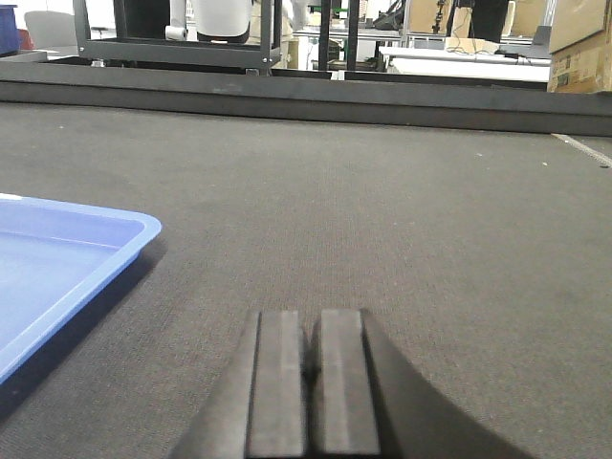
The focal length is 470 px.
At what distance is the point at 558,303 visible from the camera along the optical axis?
1.269 feet

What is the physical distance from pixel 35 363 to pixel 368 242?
0.304m

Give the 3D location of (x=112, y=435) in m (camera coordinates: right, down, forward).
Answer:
(-0.103, 0.119, 0.254)

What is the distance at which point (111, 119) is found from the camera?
89.2 centimetres

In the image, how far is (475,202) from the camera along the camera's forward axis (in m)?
0.589

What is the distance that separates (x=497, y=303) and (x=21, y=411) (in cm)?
33.9

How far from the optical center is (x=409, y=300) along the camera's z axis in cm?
38.8

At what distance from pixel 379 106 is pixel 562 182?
0.370 m

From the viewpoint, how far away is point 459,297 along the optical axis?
0.391 metres

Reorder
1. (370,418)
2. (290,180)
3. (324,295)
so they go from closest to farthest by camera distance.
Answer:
(370,418) → (324,295) → (290,180)

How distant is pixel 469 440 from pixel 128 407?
25.3 cm

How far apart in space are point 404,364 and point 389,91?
0.858 meters

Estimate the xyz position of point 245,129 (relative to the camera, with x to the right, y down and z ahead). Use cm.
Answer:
(-11.2, -15.5, 87.1)

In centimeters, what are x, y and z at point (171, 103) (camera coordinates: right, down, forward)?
(-26.9, -22.1, 95.2)

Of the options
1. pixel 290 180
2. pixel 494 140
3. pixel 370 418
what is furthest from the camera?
pixel 494 140

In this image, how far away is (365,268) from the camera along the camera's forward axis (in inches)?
17.04

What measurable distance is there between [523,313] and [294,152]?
46.4 cm

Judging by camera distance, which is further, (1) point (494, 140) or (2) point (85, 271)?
(1) point (494, 140)

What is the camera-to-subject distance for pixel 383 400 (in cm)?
7.9

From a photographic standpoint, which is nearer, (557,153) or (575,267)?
(575,267)

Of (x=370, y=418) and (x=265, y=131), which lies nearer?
(x=370, y=418)

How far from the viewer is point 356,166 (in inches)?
27.96

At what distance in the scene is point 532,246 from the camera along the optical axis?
48.2cm
